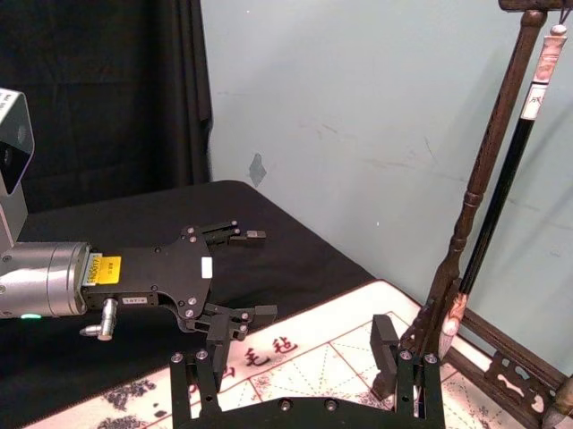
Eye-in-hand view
Query: the depth at the spot at column 274, row 209? Roughly is fine.
Result: 681 mm
Query: Let me check the distance from the spot at column 111, row 340 to the spot at column 274, row 209. Roughly is fine.
Result: 375 mm
Query: Distance, the spot at column 19, row 281 to the spot at column 280, row 120? Roughly is fine.
Result: 486 mm
Query: Pick the farther one: the spot at column 19, row 281 or the spot at column 85, row 46.
Result: the spot at column 85, row 46
Query: Work out whether the spot at column 416, row 374 or the spot at column 280, row 120 is the more distant one.
Result: the spot at column 280, row 120
Query: How far does the camera sit from the spot at column 111, row 340? Roughly is fine.
Result: 379 mm
Query: how about the spot at column 537, row 317, is it farther than 700 mm from the camera
(Y/N)
Result: N
